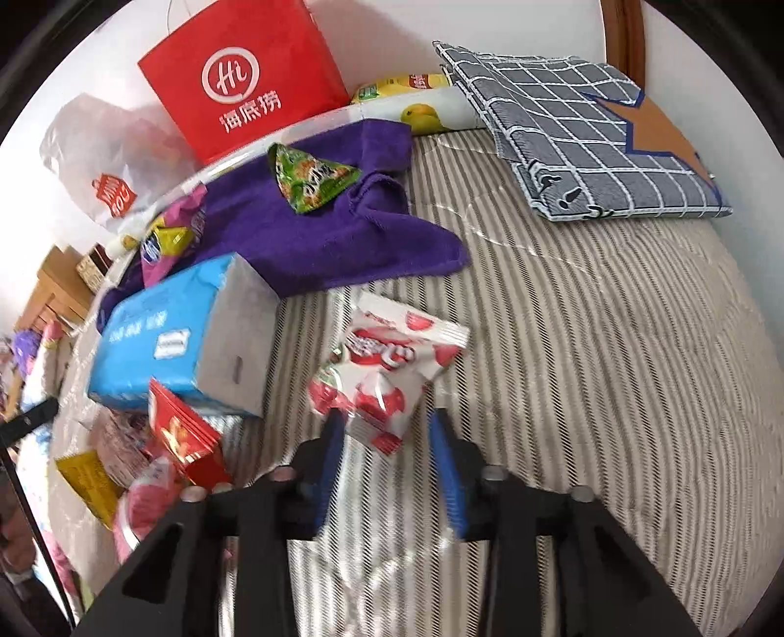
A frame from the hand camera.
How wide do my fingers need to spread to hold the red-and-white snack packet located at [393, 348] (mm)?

48 millimeters

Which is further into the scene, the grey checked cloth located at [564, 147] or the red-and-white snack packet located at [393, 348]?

The grey checked cloth is the more distant one.

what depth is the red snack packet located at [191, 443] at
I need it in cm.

Somewhere near 11 centimeters.

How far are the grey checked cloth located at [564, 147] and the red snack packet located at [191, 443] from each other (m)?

I get 0.31 meters.

